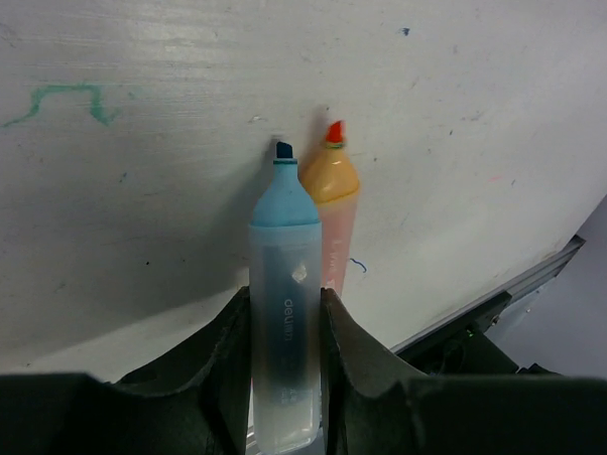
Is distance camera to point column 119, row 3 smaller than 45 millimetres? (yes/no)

No.

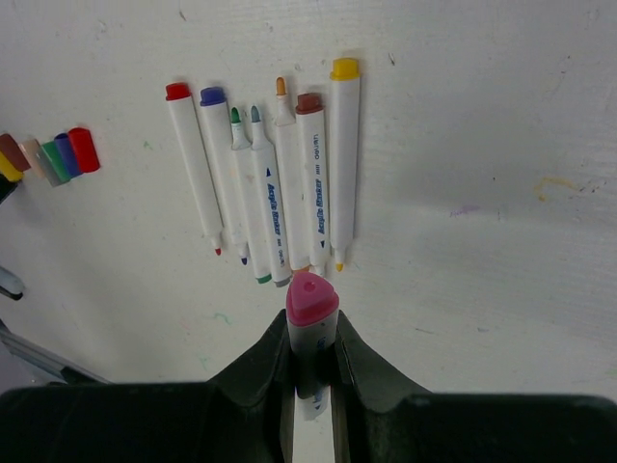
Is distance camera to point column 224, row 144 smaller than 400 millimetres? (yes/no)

Yes.

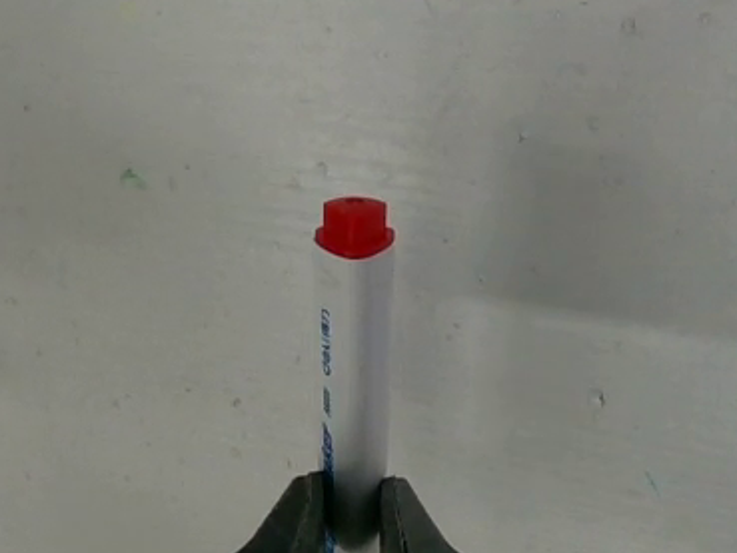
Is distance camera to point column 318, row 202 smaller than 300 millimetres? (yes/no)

Yes.

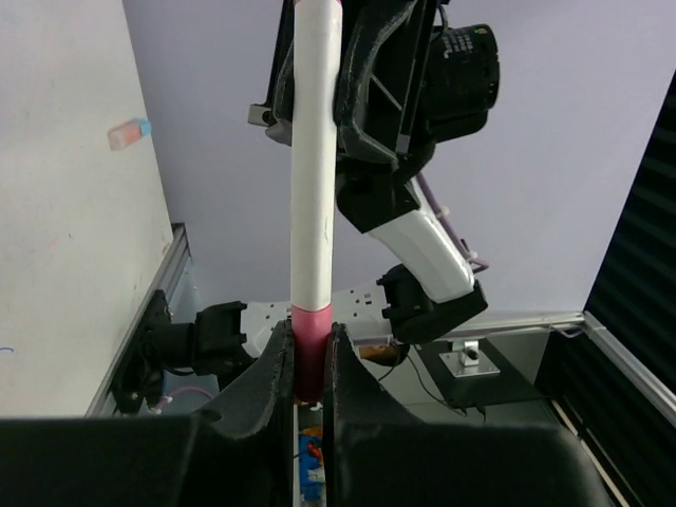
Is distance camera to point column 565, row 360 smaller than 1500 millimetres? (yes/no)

No.

